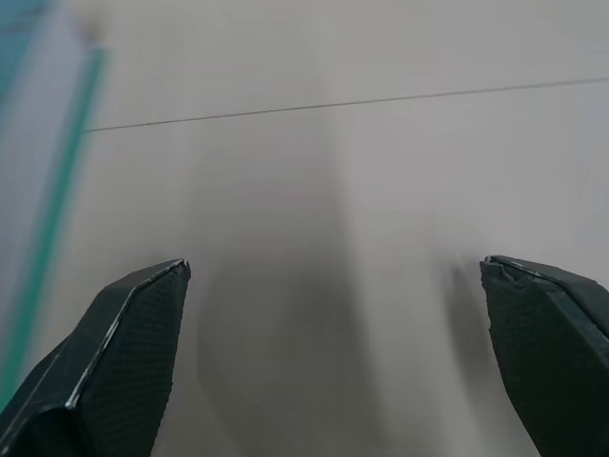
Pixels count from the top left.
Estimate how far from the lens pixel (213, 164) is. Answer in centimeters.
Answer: 12.8 cm from the camera.
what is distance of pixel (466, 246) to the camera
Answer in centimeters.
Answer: It's about 10.9 cm away.
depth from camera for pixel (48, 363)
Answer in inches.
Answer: About 2.4 in from the camera.
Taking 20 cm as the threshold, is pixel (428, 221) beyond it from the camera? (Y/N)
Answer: N
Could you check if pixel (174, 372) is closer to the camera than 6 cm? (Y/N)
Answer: N
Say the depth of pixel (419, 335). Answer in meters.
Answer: Depth: 0.100 m.
